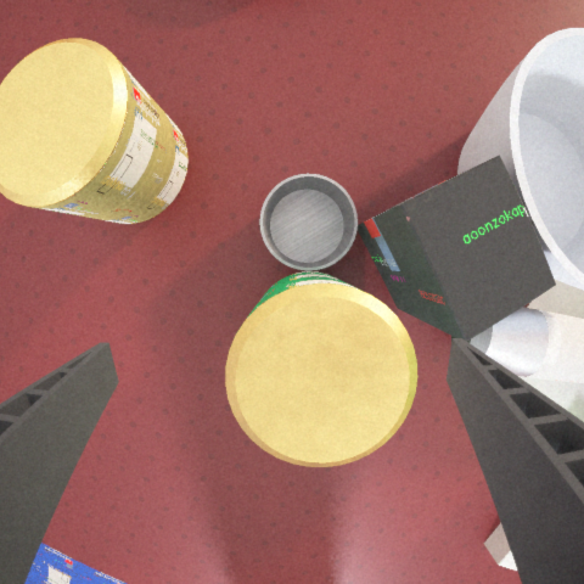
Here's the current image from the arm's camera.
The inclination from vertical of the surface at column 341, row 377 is 90°.
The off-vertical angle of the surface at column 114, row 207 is 0°.
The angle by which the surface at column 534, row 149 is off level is 0°.
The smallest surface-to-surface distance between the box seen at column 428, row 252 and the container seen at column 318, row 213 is 4 mm.
